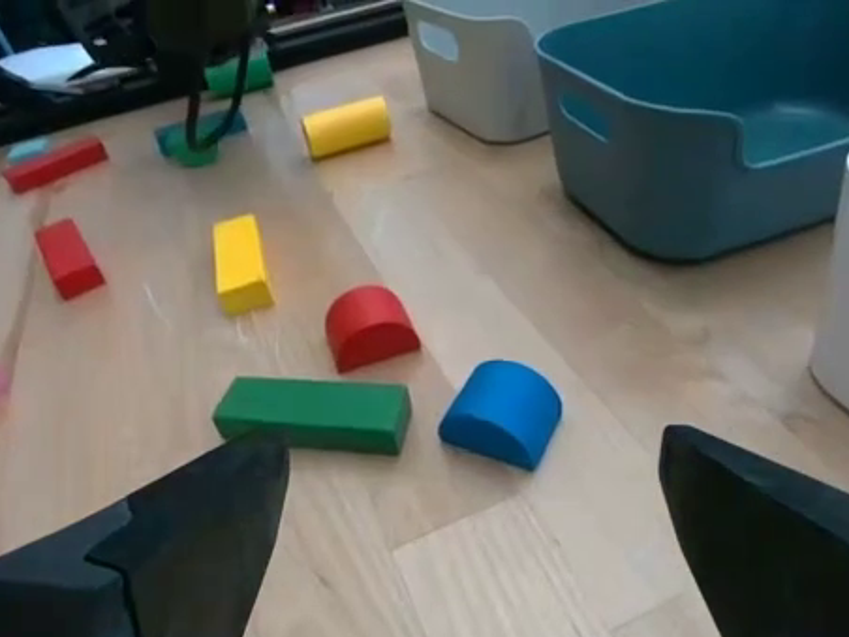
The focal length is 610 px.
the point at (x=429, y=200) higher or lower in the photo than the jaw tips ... Higher.
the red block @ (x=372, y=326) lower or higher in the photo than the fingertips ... Higher.
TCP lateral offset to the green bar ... Left 49 mm.
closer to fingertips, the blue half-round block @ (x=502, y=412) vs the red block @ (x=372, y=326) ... The blue half-round block.
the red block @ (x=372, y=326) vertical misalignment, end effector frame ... Down 27 mm.
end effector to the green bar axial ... 107 mm.
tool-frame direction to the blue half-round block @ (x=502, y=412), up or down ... Down.
